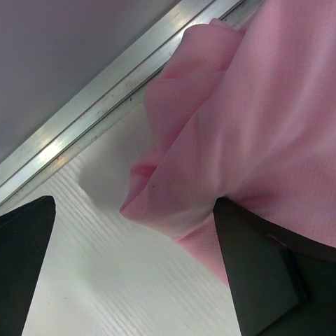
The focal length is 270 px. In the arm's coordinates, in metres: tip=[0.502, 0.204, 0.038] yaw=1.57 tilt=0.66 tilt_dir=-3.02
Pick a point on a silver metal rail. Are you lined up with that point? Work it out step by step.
Silver metal rail: at (98, 115)
Where the gripper would land if lowered vertically: (134, 203)
Error right in the picture ≈ -0.024 m
Error up in the picture ≈ 0.046 m
Picture right, in the arm's axes = (cos(yaw), sin(yaw)) = (cos(1.57), sin(1.57)) = (0.001, 1.000)
Picture up, in the arm's axes = (-sin(yaw), cos(yaw)) = (-1.000, 0.001)
Move = error right × picture right + error up × picture up = -0.024 × (0.001, 1.000) + 0.046 × (-1.000, 0.001) = (-0.046, -0.024) m
New position = tip + move = (0.502, 0.204) + (-0.046, -0.024) = (0.456, 0.180) m
Length of the move = √((-0.046)² + (-0.024)²) = 0.052 m
Lined up (within 0.02 m)? 0.052 ≥ 0.02, so no
